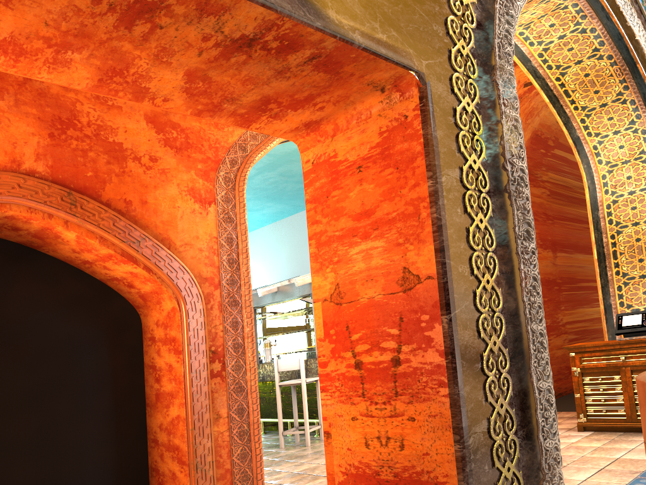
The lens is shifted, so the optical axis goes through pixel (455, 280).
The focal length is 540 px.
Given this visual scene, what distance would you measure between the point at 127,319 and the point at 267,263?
25.0ft

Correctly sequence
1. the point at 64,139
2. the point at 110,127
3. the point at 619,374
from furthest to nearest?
the point at 619,374 → the point at 110,127 → the point at 64,139

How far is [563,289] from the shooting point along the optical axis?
1045 centimetres

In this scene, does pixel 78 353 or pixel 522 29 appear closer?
pixel 78 353

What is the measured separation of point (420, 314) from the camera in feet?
9.30

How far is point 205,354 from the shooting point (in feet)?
16.1

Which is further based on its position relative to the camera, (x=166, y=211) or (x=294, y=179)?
(x=294, y=179)

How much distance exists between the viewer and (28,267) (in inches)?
184

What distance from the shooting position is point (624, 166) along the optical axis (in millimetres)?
6603

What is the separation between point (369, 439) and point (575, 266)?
854cm

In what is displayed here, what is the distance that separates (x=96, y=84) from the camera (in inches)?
100

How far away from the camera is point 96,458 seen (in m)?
4.86

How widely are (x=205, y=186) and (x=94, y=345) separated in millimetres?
1776

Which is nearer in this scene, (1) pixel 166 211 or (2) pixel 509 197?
(2) pixel 509 197

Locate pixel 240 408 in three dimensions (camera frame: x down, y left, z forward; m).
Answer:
(1.21, 2.00, 5.10)

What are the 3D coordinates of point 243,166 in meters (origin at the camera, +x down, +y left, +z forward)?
(-1.16, 2.15, 5.46)

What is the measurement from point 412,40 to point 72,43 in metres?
1.50

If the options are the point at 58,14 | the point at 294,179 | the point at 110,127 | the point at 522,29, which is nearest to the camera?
the point at 58,14

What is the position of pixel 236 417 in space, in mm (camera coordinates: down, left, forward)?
(1281, 2011, 5065)

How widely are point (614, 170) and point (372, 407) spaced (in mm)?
4845

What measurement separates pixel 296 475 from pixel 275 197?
6.21 metres

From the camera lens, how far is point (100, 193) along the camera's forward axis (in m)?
4.47

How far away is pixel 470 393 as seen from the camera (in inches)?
108
